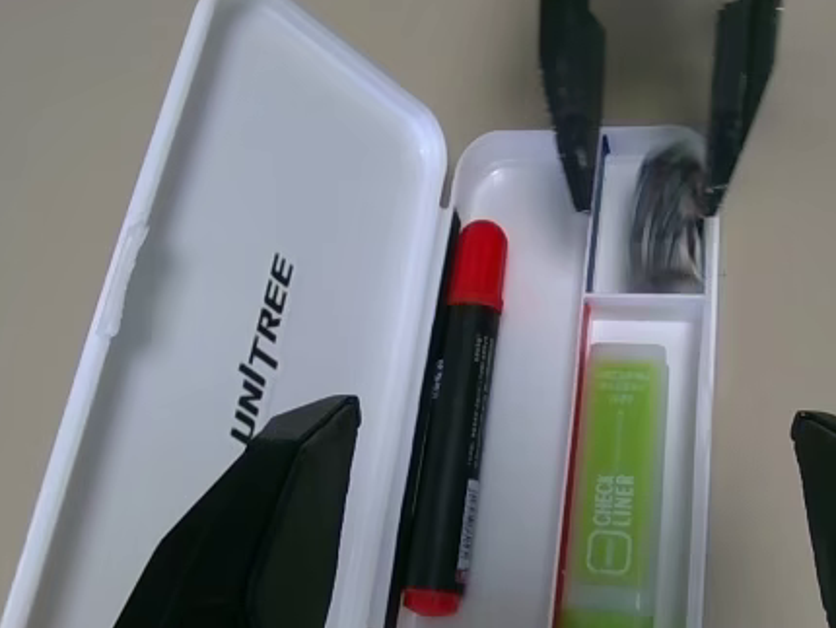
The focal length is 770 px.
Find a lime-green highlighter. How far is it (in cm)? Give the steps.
Pixel: (605, 623)
Endpoints: (566, 534), (658, 540)
Apparent size = √((658 - 566)² + (540 - 534)²) = 92 px
Physical size ≈ 2.5 cm
Distance from the camera = focal length × physical size / apparent size = 770 × 2.5 / 92 = 20.9 cm
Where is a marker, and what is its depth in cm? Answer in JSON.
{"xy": [440, 553], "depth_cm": 21.5}
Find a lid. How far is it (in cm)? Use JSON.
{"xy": [273, 282], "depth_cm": 21.2}
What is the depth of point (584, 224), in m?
0.255
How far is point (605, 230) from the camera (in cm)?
25.3
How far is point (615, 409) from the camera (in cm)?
22.2
